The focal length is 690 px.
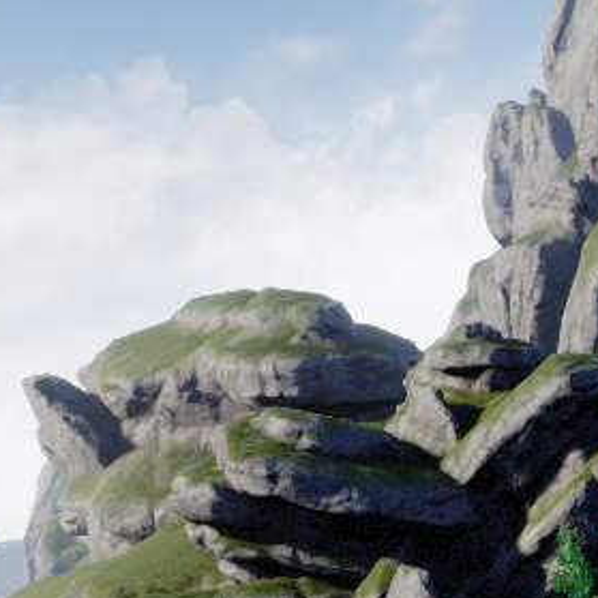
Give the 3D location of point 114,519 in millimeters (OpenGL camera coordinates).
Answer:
(-16007, -20393, -65799)

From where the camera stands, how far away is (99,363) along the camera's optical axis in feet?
276

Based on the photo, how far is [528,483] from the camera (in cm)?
3752

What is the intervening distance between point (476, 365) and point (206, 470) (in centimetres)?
1941

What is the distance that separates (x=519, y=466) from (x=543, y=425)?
9.52 feet

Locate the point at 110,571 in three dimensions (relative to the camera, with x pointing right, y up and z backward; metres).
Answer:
(-12.89, -19.63, -51.25)

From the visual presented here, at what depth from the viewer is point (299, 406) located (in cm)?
6499

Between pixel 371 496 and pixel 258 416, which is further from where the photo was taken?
pixel 258 416

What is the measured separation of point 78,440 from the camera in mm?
74564

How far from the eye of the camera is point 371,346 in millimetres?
71225

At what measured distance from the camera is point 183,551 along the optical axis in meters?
49.8

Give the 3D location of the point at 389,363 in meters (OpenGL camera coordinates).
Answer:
(9.30, -6.58, -68.04)

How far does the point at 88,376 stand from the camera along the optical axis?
8384 centimetres

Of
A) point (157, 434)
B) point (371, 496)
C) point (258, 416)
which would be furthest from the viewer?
point (157, 434)

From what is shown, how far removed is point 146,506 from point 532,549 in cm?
4062

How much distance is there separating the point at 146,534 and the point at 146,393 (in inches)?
602

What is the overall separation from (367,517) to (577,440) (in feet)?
42.3

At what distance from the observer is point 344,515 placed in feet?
126

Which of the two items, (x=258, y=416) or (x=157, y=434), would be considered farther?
(x=157, y=434)

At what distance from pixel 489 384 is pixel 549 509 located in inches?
494

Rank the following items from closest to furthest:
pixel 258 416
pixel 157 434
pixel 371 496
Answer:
pixel 371 496 → pixel 258 416 → pixel 157 434

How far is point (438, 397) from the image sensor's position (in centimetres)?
4424
